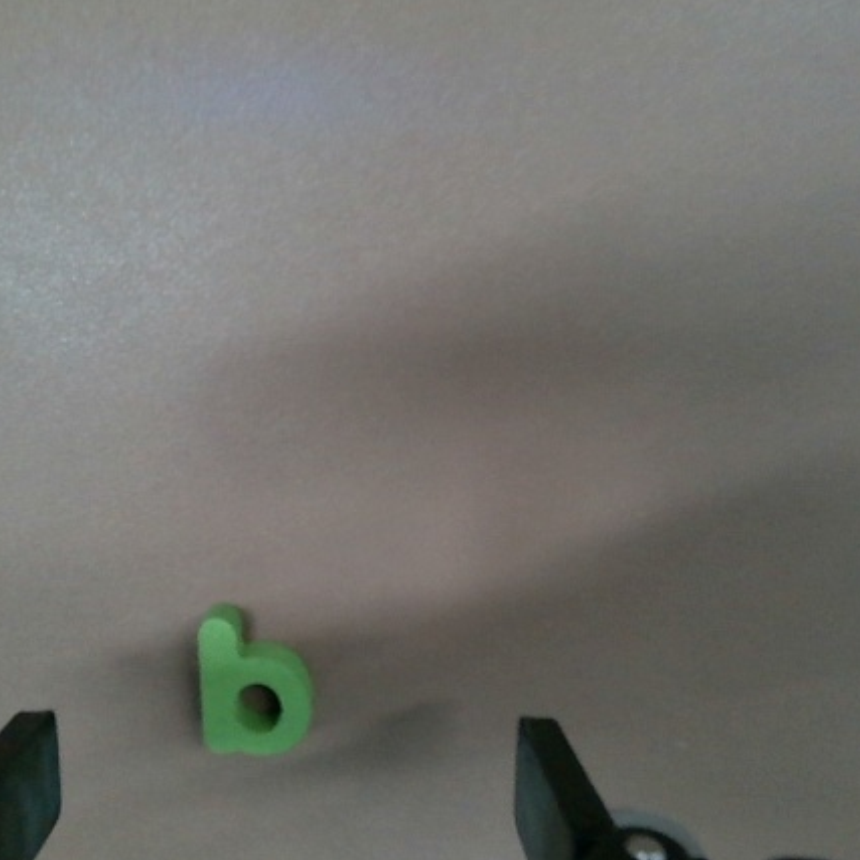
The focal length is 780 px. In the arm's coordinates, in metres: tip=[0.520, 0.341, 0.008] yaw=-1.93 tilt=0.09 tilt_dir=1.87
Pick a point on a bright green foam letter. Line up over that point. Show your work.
Bright green foam letter: at (234, 667)
Going straight down, the gripper lands at: (298, 716)
Gap right in the image ~ -0.014 m
Gap up in the image ~ 0.011 m
Image right, in the arm's axes = (cos(yaw), sin(yaw)) = (cos(-1.93), sin(-1.93)) = (-0.352, -0.936)
Image up, in the arm's axes = (-sin(yaw), cos(yaw)) = (0.936, -0.352)
Move = gap right * image right + gap up * image up = -0.014 * (-0.352, -0.936) + 0.011 * (0.936, -0.352) = (0.015, 0.009) m
Target = tip + move = (0.520, 0.341) + (0.015, 0.009) = (0.535, 0.350) m
Distance to move = sqrt(0.015**2 + 0.009**2) = 0.017 m
Lined up before moving (within 0.02 m)? 0.017 < 0.02, so yes
